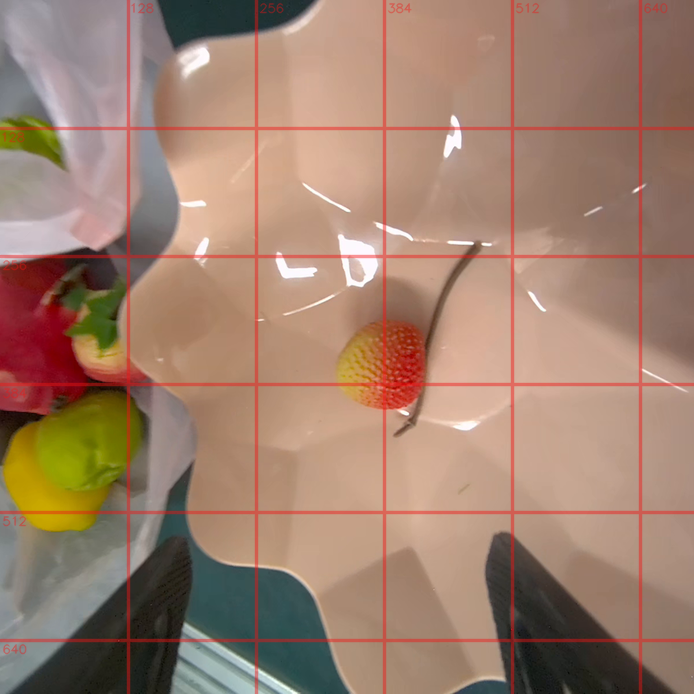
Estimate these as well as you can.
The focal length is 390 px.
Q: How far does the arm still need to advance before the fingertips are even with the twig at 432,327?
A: ~96 millimetres
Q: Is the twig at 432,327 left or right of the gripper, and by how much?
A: 49 millimetres right
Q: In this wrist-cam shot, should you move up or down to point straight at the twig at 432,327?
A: up
